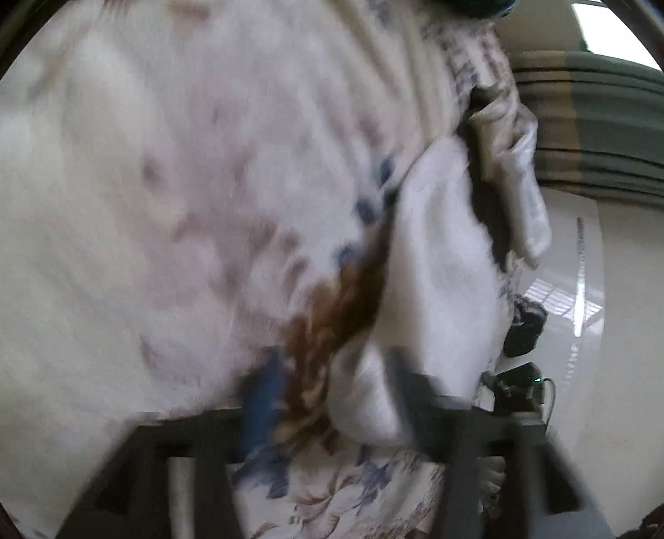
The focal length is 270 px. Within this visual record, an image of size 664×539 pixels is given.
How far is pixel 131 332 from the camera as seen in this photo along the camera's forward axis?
7.8 centimetres

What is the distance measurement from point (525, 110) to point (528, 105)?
1.109 m

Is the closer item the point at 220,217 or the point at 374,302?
the point at 220,217

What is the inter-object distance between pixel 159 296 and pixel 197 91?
0.085m

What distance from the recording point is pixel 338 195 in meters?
0.151

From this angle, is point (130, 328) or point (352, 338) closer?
point (130, 328)

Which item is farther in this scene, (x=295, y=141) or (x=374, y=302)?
(x=374, y=302)

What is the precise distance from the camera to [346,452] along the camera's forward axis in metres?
0.186

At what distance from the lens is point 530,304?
817 mm

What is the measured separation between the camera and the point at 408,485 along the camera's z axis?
1.119 ft

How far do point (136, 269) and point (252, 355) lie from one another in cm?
6.6

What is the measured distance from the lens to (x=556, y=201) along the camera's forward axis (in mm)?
1079

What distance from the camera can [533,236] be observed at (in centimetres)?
34.3

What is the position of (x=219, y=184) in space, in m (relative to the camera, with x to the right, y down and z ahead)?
(-0.046, -0.035, 0.099)

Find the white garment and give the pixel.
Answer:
(443, 264)

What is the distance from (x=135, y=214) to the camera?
0.075 metres

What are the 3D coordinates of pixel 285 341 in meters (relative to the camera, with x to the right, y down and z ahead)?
(-0.024, 0.037, 0.133)

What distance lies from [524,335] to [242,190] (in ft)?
3.066
